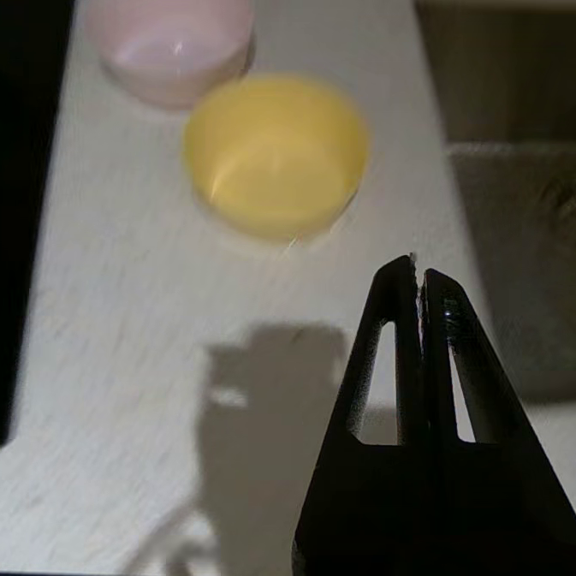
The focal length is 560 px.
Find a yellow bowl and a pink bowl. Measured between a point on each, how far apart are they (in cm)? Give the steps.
Yellow bowl: at (276, 153), depth: about 40.1 cm
Pink bowl: at (170, 38), depth: about 44.1 cm
Offset in the image plane: about 13.8 cm
Depth offset = 44.1 - 40.1 = 4.0 cm
Total distance = sqrt(offset in the image plane^2 + depth offset^2) = sqrt(13.8^2 + 4.0^2) = 14.4 cm
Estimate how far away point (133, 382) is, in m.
0.33
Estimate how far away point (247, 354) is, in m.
0.34
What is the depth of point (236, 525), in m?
0.30
